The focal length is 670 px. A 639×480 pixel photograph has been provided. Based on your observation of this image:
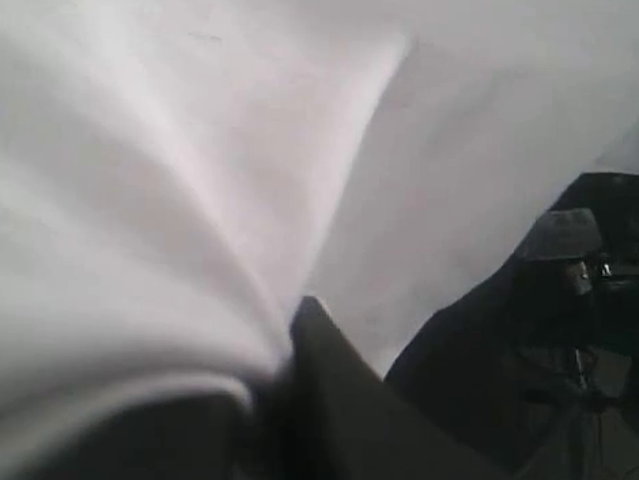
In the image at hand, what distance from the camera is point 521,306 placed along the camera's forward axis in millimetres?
553

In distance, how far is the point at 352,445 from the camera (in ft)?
0.248

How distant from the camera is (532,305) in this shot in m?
0.559

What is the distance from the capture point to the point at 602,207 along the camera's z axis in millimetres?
481

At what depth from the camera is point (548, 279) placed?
1.784ft

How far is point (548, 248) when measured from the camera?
0.502 m

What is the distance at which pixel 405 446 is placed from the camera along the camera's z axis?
0.251 ft

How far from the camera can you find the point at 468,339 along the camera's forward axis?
1.683 ft
